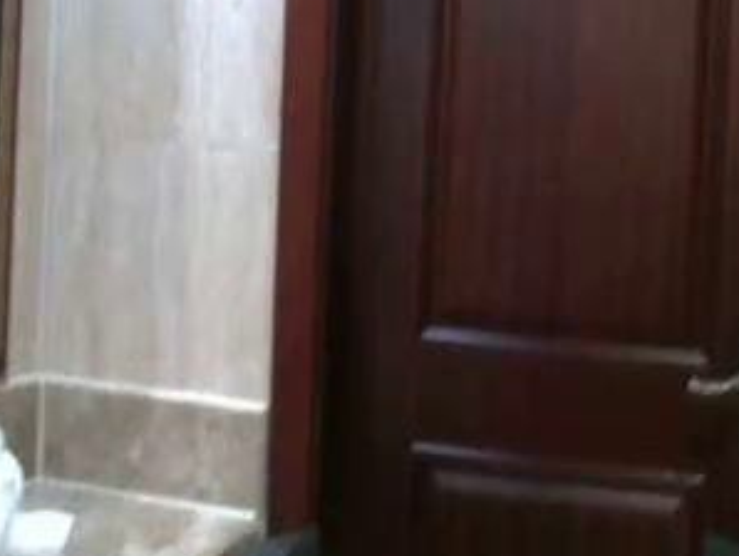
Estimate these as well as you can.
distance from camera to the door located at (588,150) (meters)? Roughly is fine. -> The camera is 1.16 m from the door located at (588,150).
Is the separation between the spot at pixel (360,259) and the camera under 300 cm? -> Yes.
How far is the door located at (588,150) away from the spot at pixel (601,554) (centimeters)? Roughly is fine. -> Roughly 44 cm in a straight line.
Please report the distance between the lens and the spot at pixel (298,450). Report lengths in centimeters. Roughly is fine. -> It's roughly 116 cm from the lens.
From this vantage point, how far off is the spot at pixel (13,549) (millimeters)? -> It's roughly 899 mm from the lens.
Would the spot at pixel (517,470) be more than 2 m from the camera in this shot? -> No.
